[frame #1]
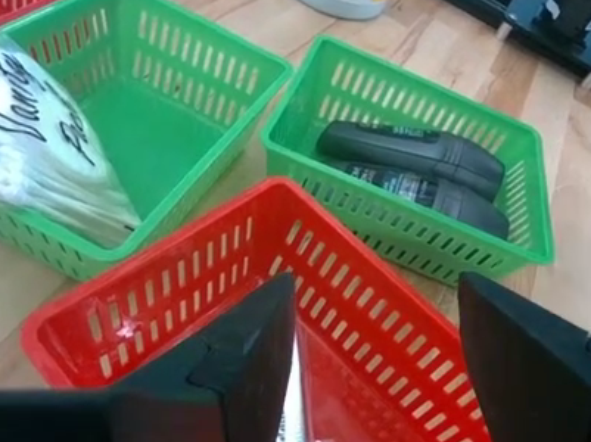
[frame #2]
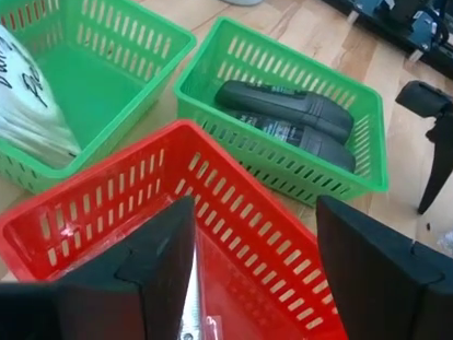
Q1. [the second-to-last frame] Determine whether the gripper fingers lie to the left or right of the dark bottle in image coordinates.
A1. Left.

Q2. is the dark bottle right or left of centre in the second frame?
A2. Right.

